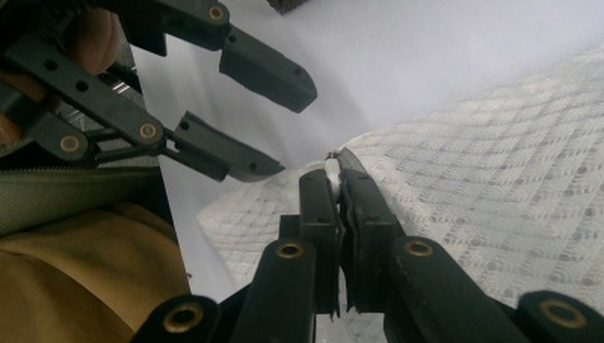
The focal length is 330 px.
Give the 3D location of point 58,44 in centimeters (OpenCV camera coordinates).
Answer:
(-8.7, -4.5, 11.7)

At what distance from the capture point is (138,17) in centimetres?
13.3

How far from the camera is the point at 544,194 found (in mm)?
140

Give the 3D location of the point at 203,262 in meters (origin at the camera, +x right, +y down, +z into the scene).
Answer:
(-0.053, 0.049, 0.177)

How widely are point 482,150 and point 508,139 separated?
1.2 centimetres

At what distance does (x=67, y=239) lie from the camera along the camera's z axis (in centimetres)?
23.0

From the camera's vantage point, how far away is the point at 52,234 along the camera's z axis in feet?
0.757

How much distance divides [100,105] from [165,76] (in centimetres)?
12.8

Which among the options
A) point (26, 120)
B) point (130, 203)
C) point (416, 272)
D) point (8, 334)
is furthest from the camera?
point (130, 203)

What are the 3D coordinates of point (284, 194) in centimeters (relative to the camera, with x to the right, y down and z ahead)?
(-0.9, 1.1, 16.5)

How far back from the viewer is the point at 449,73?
17.3cm

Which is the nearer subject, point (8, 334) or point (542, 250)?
point (542, 250)

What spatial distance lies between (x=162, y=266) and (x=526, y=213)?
0.224 m

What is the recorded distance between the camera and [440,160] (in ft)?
0.517

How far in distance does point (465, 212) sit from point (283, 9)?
0.165 metres

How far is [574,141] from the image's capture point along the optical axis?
14.2cm

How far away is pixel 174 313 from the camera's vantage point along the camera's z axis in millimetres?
53

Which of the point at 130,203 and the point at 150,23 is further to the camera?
the point at 130,203

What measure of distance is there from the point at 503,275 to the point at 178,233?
159mm

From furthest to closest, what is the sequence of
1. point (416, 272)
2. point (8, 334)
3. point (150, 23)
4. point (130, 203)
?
1. point (130, 203)
2. point (8, 334)
3. point (150, 23)
4. point (416, 272)

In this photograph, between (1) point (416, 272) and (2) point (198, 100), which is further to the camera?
(2) point (198, 100)

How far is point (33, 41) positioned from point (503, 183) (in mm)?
187

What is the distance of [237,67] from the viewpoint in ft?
0.485
